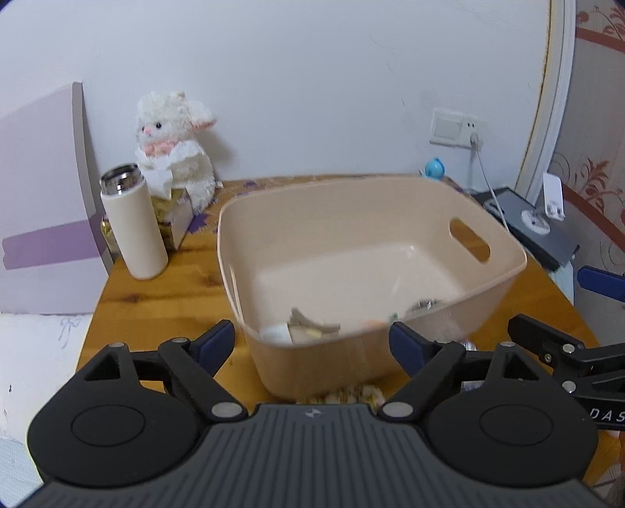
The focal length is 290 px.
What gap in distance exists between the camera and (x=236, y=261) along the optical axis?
32.9 centimetres

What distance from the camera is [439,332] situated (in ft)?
0.77

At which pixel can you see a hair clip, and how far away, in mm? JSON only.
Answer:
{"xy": [309, 326], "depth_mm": 317}

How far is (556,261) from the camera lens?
1.694 feet

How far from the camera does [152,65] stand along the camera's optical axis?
414 millimetres

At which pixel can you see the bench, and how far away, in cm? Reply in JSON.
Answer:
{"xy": [164, 297], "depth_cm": 34.5}

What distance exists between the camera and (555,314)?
33.3cm

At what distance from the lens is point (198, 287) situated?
14.35 inches

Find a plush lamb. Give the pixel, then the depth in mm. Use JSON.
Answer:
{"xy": [176, 152], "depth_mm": 426}

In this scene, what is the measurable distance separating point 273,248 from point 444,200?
9.50 inches

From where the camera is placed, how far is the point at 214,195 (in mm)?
559

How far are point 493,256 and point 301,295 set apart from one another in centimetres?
24.3

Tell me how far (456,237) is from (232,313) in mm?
398

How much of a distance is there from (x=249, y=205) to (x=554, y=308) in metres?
0.48

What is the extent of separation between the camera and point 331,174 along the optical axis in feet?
2.15

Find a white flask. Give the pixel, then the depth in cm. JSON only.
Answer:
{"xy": [133, 227], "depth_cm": 31.7}

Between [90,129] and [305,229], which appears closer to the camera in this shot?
[305,229]

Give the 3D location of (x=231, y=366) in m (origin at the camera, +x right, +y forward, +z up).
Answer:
(-0.085, 0.279, -0.117)

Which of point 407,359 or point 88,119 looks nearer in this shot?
point 407,359

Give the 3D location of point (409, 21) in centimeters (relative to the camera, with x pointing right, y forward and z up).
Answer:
(20.4, 44.5, 49.3)

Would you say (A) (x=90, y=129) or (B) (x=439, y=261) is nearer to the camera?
(B) (x=439, y=261)
